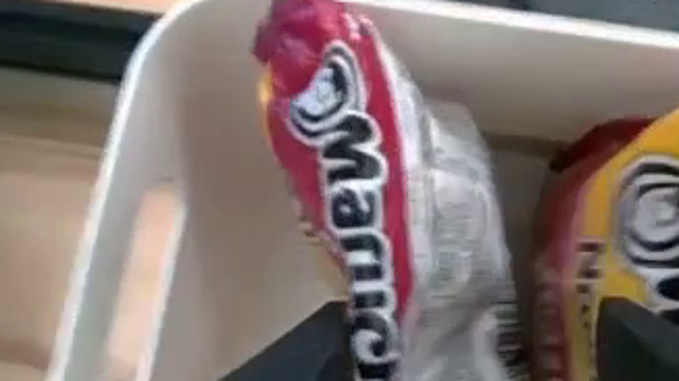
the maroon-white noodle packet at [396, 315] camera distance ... 9.6 centimeters
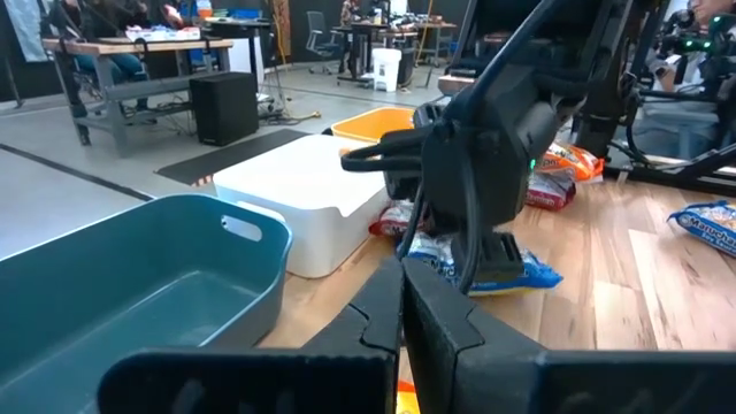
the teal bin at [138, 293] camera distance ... 31.7 centimeters
